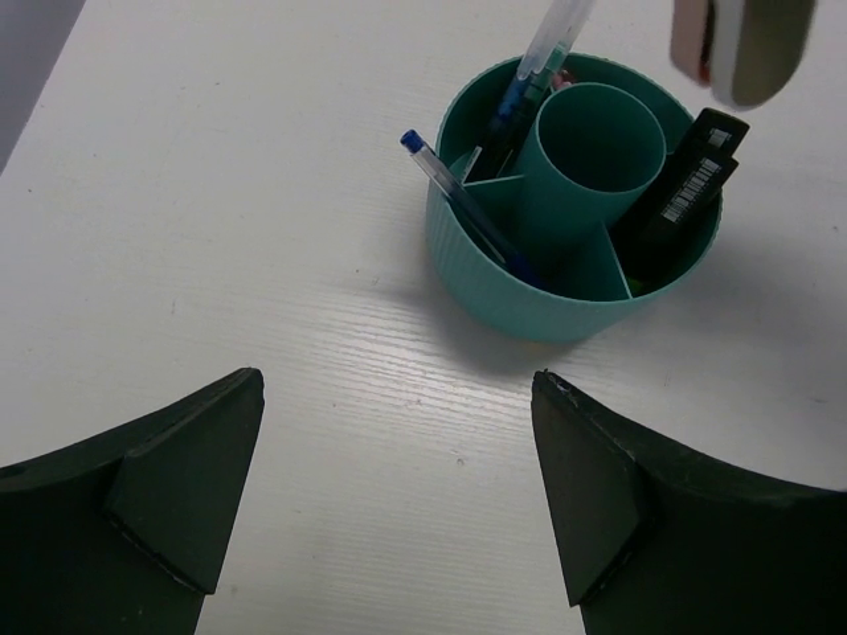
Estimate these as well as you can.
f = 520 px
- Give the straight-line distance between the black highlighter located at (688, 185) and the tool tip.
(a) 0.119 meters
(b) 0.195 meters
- (b)
